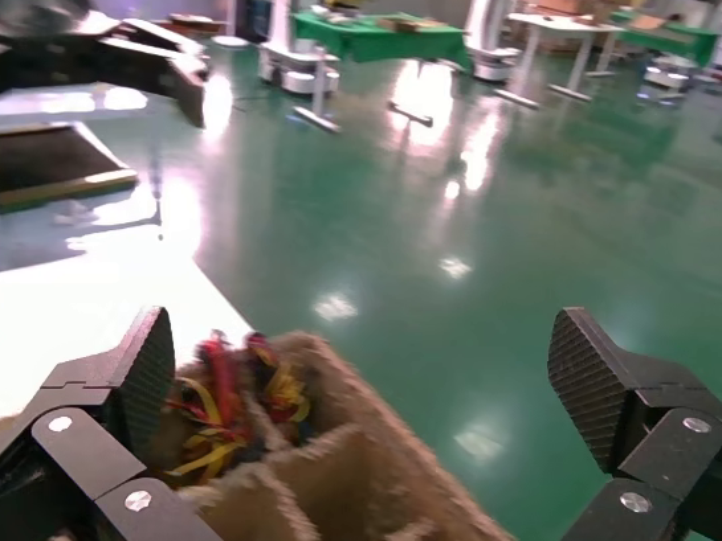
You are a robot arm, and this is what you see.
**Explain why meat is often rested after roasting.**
Resting lets the juices settle through the meat, so fewer run out when it is sliced.

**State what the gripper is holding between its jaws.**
Nothing; the jaws are open and empty.

**Tell me the distance from the viewpoint to the cardboard box at (327, 494). Measure in meters.**
It's about 0.47 m away.

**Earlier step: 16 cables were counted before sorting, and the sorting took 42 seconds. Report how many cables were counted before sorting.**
The count before sorting was 16 cables.

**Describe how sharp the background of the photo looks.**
The background looks soft and somewhat blurry.

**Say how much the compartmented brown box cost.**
I can't tell what the brown box cost from a photo.

**If I drew a straight line from the cardboard box at (327, 494) to the surface at (641, 152), how long would it be (meters)?**
About 4.31 m, straight-line.

